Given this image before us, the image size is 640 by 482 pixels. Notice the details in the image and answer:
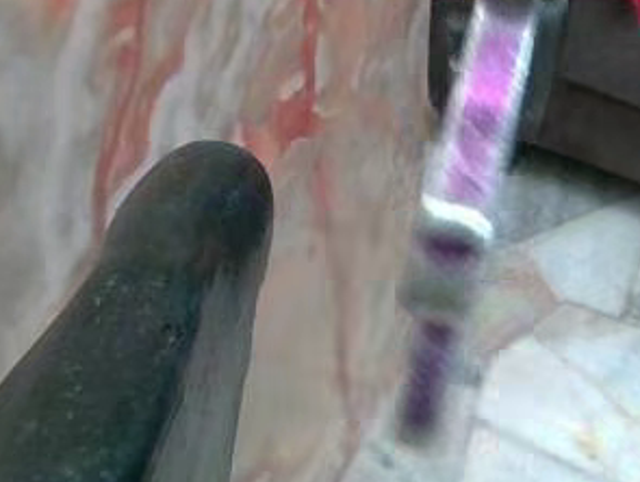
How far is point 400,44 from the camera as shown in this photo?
0.52 metres

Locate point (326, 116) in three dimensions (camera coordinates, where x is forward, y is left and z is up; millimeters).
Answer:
(452, -3, 65)

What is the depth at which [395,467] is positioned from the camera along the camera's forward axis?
0.95 meters

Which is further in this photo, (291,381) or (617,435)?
(617,435)

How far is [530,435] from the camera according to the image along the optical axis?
97.3cm

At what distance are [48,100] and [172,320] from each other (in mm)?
214

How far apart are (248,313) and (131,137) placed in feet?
0.73

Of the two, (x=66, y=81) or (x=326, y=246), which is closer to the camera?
(x=66, y=81)

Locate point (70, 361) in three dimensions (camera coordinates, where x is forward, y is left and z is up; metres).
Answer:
(0.066, 0.018, -0.008)

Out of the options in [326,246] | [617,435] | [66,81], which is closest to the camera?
[66,81]

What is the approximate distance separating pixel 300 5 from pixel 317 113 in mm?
67

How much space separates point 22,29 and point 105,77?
4.1 centimetres

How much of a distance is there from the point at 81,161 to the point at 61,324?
22.8 cm

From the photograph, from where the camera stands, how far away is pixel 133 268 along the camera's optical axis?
0.248ft

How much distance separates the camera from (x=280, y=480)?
21.95 inches

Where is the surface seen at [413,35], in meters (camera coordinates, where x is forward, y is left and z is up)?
(0.538, -0.057, 0.129)

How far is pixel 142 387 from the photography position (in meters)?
0.06

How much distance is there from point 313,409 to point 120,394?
20.43 inches

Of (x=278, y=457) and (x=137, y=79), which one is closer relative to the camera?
(x=137, y=79)

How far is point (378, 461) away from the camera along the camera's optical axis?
37.57 inches

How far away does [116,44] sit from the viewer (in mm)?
285

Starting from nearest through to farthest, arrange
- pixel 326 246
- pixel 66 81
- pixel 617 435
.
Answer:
pixel 66 81
pixel 326 246
pixel 617 435

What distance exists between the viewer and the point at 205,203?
9.0 centimetres
